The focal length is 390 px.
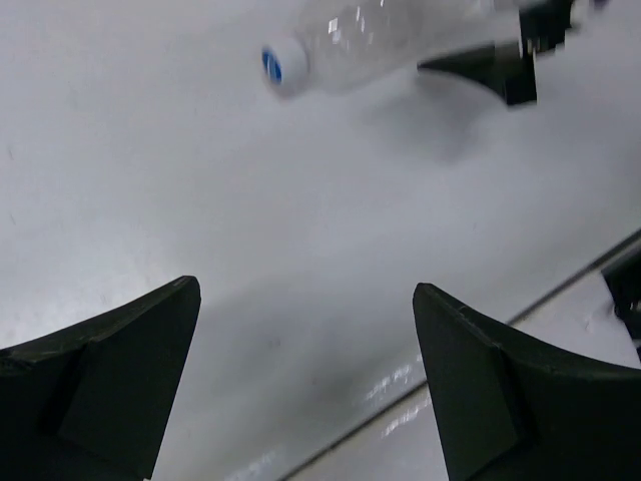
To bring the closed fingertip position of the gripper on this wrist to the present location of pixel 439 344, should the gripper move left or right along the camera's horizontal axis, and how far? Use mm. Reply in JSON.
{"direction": "right", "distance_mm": 42}

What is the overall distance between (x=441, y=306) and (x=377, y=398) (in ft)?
0.665

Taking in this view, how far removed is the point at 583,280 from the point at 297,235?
285 millimetres

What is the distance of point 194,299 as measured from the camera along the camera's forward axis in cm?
14.7

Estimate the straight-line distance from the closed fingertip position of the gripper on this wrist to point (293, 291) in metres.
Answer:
0.140

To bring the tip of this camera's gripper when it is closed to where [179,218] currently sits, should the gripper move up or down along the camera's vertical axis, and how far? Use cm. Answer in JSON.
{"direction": "up", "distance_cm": 3.4}

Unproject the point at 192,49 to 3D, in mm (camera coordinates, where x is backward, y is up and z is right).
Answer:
(-294, 146, -96)

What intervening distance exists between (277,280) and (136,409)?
0.613 ft

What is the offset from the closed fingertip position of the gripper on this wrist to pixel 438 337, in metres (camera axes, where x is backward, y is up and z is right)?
(0.030, -0.012, 0.042)

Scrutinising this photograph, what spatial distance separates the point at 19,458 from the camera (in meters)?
0.066

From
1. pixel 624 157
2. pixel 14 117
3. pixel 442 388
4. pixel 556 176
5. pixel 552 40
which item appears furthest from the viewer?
pixel 624 157

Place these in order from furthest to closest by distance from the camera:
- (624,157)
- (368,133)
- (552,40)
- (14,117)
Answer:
1. (624,157)
2. (368,133)
3. (14,117)
4. (552,40)

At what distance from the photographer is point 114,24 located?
0.912 ft

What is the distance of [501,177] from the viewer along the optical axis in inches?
14.56

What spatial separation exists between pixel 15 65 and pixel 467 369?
0.318 meters

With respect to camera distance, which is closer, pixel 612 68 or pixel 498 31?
pixel 498 31

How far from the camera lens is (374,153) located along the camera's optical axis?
330 mm

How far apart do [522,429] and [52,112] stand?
306 mm

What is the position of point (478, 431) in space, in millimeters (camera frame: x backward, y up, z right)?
(-89, -43, 36)

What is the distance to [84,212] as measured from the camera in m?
0.252

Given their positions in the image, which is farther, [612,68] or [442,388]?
[612,68]

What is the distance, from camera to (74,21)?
26.9 cm

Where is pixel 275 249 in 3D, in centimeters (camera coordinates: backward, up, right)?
(-28.9, -0.4, -3.3)

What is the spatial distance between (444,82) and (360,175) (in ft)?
0.442

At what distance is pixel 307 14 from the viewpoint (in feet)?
1.087

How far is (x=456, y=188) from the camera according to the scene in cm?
35.0

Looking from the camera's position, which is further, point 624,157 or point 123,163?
point 624,157
